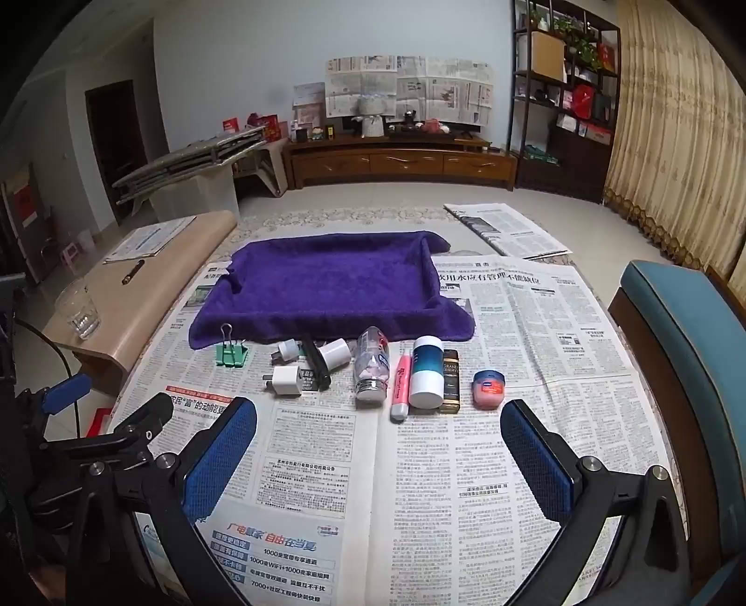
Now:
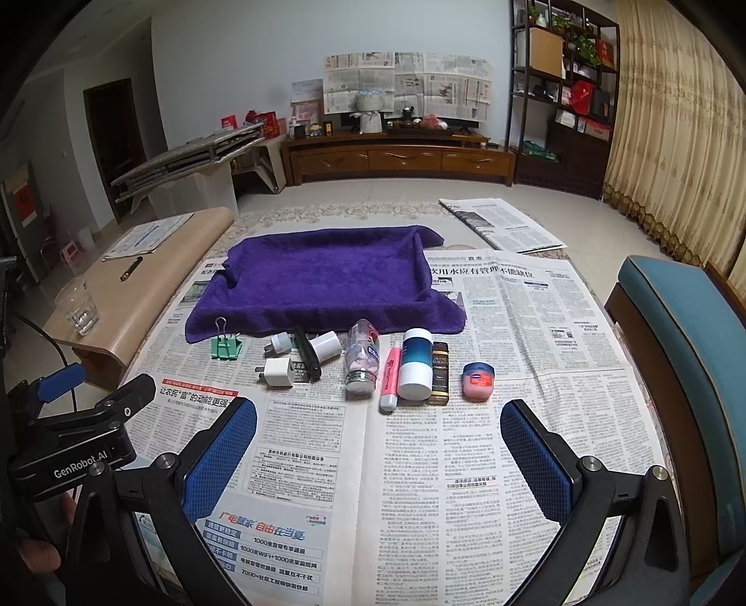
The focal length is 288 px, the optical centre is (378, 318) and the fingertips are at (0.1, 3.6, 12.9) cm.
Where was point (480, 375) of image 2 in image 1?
[490, 383]
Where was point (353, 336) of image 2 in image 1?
[363, 344]
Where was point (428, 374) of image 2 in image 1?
[439, 382]
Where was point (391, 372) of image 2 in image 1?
[402, 380]
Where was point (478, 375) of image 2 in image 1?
[489, 382]
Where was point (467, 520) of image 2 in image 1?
[479, 528]
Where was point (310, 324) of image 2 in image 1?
[319, 331]
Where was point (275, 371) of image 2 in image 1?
[283, 379]
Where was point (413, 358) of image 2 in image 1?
[424, 366]
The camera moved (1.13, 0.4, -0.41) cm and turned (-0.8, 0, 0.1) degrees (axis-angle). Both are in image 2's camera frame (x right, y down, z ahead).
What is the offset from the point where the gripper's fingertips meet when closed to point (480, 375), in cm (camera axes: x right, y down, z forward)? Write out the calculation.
In image 1: (490, 383)
Lens distortion: too large to triangulate
Depth by eye ≈ 28.3 cm
Right of the camera ≈ 10.6 cm
Down from the camera ≈ 6.0 cm
Offset = (right, down, depth) − fingertips = (10.6, 6.0, 28.3) − (0.1, 3.6, 12.9) = (10.5, 2.4, 15.4) cm
Between the fingers? no
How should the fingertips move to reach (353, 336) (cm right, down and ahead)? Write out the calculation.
In image 1: (363, 344)
Lens distortion: small
Without the rotation = (363, 344) rotated by (0.8, 0, -0.1) degrees = (363, 340)
Shift in x = 363 − 353 = 10 px
Pixels from centre = 363 − 378 = -15 px
Depth = (focal length × move right − pixels from centre × move ahead) / shift = (288 × 1.13 − (-15) × (-0.41)) / 10 = (325.44 − 6.15) / 10 = 319.29 / 10 = 31.9 cm
Right of the camera = (x − centre x) × depth / focal length = (353 − 378) × 31.9 / 288 = -2.8 cm
Down from the camera = (y − centre y) × depth / focal length = (336 − 318) × 31.9 / 288 = 2.0 cm
Offset = (right, down, depth) − fingertips = (-2.8, 2.0, 31.9) − (0.1, 3.6, 12.9) = (-2.9, -1.6, 19.0) cm
Between the fingers? no
